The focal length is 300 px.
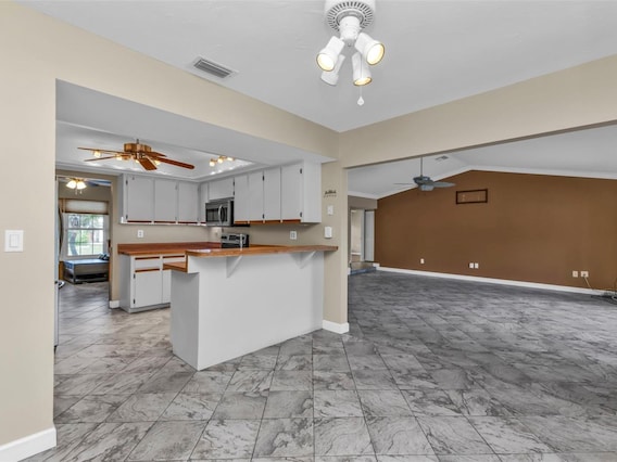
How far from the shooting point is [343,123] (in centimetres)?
335

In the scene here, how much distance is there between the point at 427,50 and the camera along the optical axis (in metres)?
1.98

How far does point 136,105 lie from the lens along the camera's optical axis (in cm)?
218

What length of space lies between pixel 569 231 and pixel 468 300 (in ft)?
10.5

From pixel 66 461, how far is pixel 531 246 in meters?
8.43

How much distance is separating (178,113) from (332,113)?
1488 millimetres

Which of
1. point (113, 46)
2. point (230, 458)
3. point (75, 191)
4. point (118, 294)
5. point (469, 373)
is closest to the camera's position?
point (230, 458)

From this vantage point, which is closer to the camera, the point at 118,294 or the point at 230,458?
the point at 230,458

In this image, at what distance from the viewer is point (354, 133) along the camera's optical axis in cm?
353

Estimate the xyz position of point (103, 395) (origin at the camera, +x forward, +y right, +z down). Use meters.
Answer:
(2.34, -1.54, 1.24)

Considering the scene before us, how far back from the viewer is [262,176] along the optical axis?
4312mm

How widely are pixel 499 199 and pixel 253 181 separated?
6332 mm

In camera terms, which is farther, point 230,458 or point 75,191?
point 75,191

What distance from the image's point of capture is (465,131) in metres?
2.63

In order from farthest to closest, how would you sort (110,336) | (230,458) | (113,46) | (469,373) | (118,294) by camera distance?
(118,294)
(110,336)
(469,373)
(113,46)
(230,458)

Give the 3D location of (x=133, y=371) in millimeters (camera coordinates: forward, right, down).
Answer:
(2735, -1546, 1247)

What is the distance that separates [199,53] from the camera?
2107 millimetres

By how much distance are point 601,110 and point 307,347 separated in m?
3.17

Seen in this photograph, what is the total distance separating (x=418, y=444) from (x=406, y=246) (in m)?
7.84

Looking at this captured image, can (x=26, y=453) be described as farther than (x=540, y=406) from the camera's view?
No

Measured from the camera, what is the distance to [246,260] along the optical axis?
10.2ft

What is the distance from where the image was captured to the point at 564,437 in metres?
1.77

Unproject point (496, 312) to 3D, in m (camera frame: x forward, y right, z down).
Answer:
(4.69, 3.04, 1.32)
